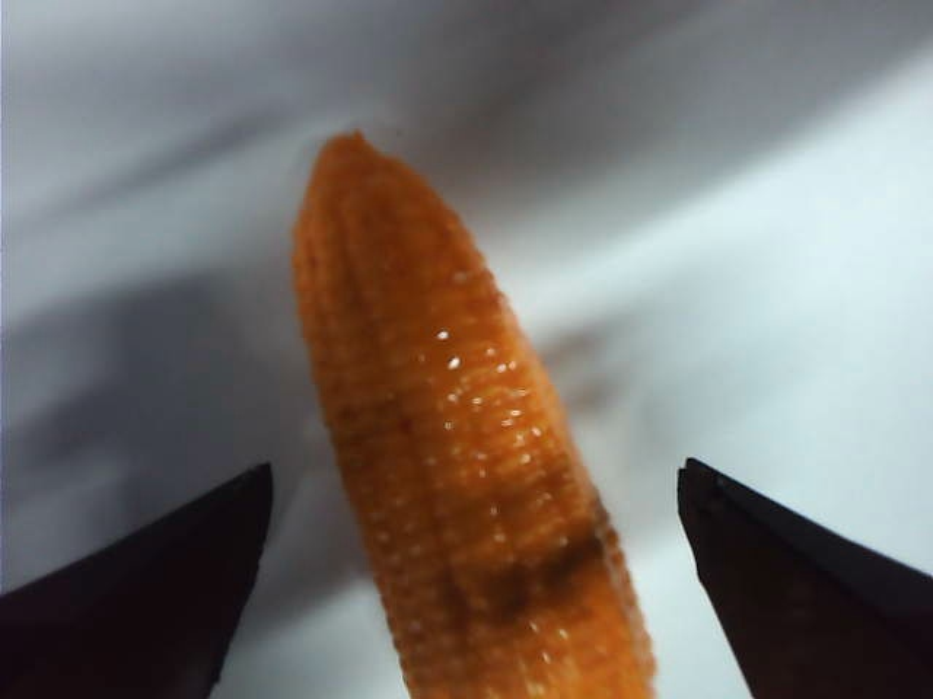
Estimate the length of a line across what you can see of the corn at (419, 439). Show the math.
Actual span ≈ 4.6 cm
Edges: (338, 465), (557, 397)
Span in the image = √((557 - 338)² + (465 - 397)²) = 229 px
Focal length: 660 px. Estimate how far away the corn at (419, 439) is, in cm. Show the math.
Depth = focal length × actual span / span in the image = 660 × 4.6 / 229 = 13.3 cm
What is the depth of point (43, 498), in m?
0.150
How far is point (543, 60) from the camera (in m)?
0.166
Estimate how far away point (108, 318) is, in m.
0.152
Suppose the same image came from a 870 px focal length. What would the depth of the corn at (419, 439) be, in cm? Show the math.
Depth = focal length × actual span / span in the image = 870 × 4.6 / 229 = 17.5 cm
